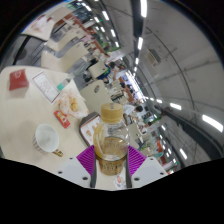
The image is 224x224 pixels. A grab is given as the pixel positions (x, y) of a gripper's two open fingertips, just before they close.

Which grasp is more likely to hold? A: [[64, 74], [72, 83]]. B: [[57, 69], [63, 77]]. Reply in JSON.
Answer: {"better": "A", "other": "misses"}

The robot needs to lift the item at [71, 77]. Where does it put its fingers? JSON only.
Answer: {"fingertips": [[65, 75], [71, 82]]}

